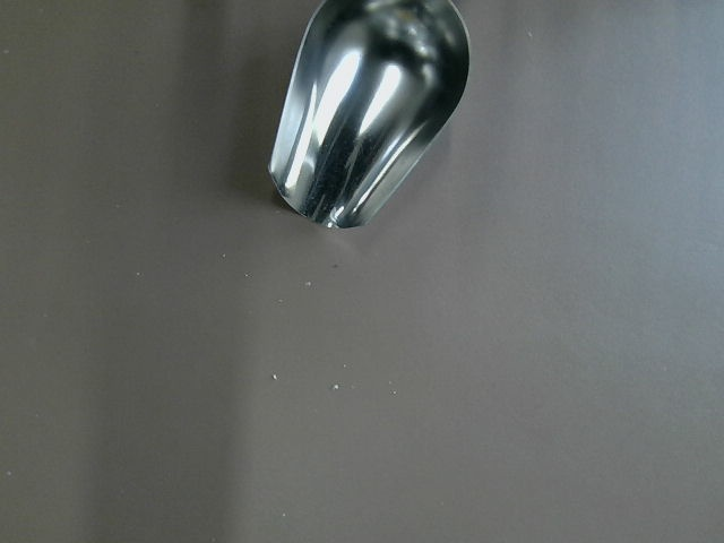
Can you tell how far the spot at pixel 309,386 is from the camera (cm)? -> 33.6 cm.
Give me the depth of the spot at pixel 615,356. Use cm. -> 35.1 cm.
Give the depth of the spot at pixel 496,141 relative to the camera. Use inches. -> 13.6 in.
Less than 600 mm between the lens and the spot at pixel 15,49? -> Yes.
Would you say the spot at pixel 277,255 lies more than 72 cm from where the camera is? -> No.
